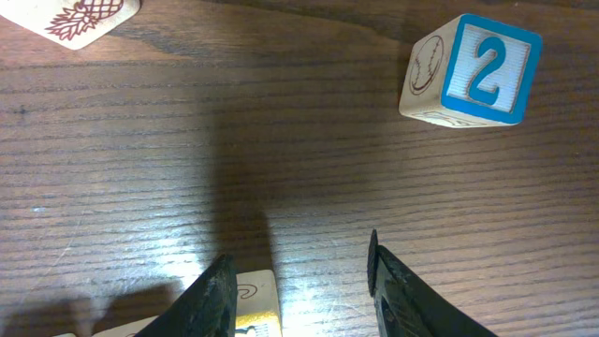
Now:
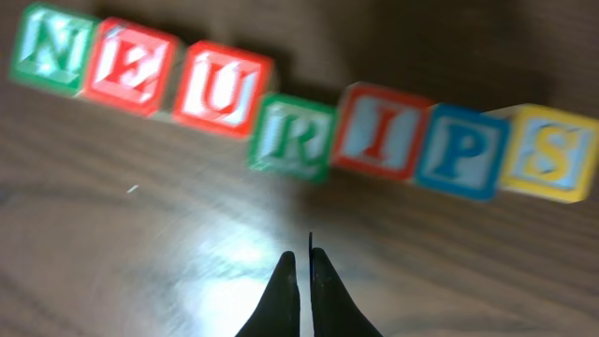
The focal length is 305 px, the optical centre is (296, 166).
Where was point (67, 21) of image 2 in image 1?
out of view
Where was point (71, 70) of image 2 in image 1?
out of view
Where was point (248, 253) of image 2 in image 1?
out of view
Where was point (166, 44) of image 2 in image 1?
out of view
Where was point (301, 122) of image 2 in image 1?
out of view
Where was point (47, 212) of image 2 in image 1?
out of view
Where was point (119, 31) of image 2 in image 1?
out of view
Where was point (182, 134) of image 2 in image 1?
out of view
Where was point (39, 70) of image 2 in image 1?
out of view
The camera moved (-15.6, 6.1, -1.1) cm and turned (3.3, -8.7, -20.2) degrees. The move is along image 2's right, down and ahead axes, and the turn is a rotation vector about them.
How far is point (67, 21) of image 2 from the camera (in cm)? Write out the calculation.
Match in image 1: out of view, so can't triangulate
Depth ≈ 11.2 cm
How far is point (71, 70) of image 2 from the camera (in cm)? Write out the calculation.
Match in image 1: out of view, so can't triangulate
Depth ≈ 11.2 cm
